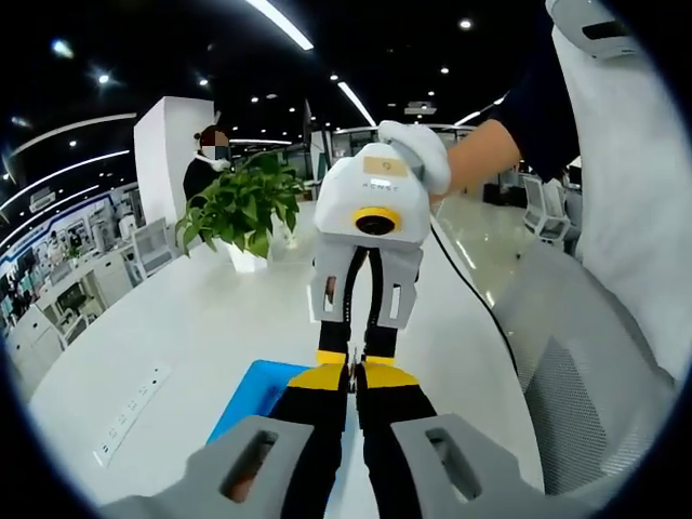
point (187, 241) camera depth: 47.0 centimeters
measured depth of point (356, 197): 11.6 centimeters
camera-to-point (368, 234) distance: 13.6 centimeters
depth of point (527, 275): 31.0 centimeters
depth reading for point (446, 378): 26.5 centimeters
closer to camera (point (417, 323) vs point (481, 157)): point (481, 157)
